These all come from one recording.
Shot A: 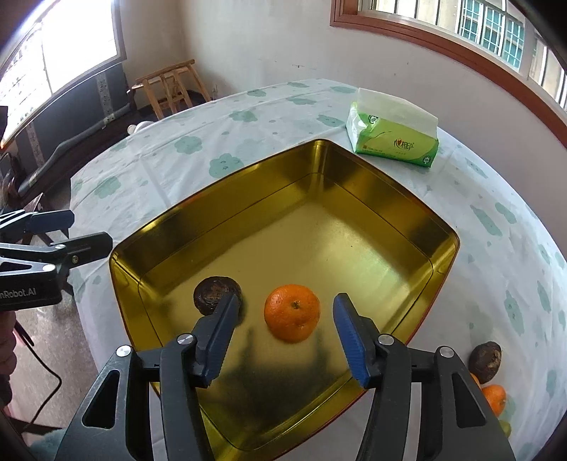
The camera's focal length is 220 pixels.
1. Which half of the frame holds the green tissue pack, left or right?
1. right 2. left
1.
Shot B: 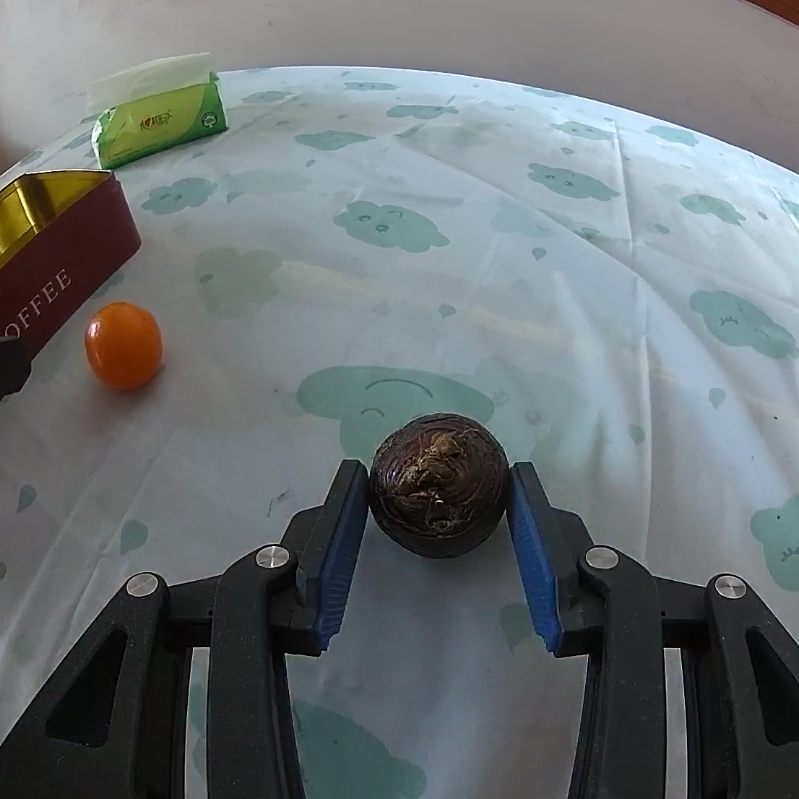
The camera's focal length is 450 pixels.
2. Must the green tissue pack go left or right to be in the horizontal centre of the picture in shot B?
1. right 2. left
1.
